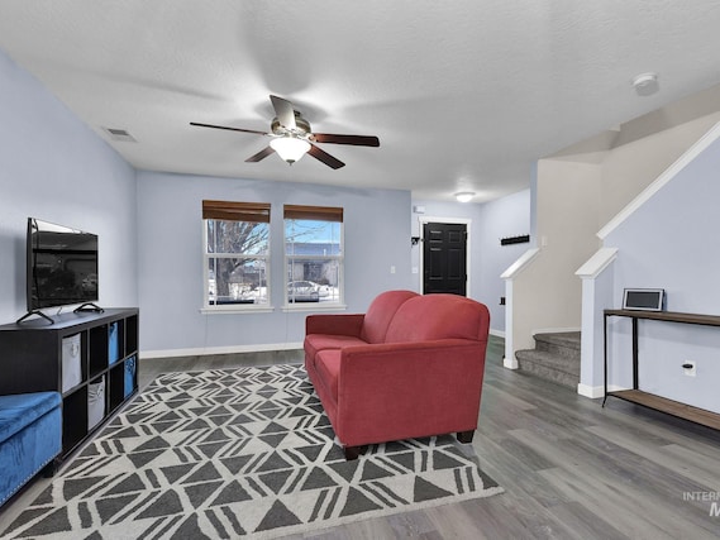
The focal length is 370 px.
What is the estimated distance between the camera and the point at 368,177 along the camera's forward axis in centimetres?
499

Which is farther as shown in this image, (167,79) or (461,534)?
(167,79)

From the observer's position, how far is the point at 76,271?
108 inches

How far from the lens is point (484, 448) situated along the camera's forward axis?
2255mm

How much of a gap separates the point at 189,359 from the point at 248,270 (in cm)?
135

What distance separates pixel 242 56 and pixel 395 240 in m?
3.81

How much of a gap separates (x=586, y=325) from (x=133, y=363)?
402cm

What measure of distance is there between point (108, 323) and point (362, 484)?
2139 millimetres

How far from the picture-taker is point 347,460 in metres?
2.13

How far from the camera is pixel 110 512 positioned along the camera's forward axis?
1713 mm

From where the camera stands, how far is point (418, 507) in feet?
5.54

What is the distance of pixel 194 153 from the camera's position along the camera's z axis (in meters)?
4.05

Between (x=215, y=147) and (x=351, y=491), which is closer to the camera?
(x=351, y=491)

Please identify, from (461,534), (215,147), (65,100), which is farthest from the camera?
(215,147)

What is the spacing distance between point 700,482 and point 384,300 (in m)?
2.42

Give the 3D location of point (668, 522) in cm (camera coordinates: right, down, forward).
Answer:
(134, 109, 153)

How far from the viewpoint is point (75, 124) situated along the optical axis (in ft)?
10.3

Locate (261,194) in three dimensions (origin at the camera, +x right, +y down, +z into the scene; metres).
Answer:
(-1.35, -1.05, 5.14)

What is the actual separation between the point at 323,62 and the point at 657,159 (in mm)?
3674

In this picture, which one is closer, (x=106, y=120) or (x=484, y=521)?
(x=484, y=521)

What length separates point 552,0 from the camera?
5.59 feet

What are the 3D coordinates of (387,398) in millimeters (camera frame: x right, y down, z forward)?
(166, 751, 2140)

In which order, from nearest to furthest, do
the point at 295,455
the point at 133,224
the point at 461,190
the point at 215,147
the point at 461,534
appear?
1. the point at 461,534
2. the point at 295,455
3. the point at 215,147
4. the point at 133,224
5. the point at 461,190
